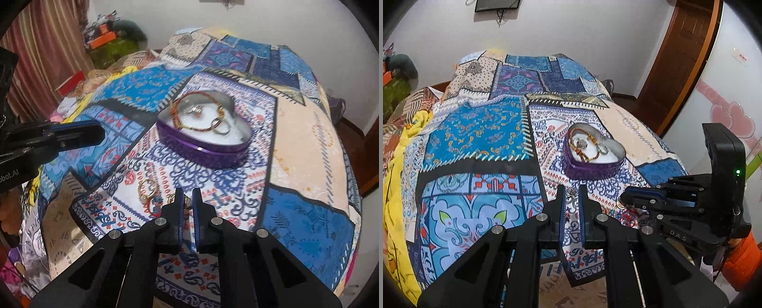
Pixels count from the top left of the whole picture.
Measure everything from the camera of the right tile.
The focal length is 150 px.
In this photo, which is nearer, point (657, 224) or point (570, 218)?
point (657, 224)

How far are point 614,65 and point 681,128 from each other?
1180 mm

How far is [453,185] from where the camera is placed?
13.2cm

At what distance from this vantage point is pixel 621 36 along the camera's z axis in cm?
126.9

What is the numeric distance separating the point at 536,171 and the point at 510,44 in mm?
1422

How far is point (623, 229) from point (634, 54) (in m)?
2.15

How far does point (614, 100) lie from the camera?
1.96 meters

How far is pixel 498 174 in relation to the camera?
6.83 inches

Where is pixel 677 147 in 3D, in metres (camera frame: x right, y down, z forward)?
(0.913, -0.050, 1.033)

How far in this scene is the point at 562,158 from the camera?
0.22 meters

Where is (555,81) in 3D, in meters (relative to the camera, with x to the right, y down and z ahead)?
(-0.080, -0.332, 0.620)

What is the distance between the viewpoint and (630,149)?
0.30 m

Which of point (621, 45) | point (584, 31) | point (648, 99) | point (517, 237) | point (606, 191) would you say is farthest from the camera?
point (648, 99)

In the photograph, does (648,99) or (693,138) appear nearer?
(693,138)

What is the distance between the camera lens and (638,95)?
206.4cm

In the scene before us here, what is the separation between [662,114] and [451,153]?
207.7 cm

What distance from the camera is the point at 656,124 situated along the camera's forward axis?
1745mm
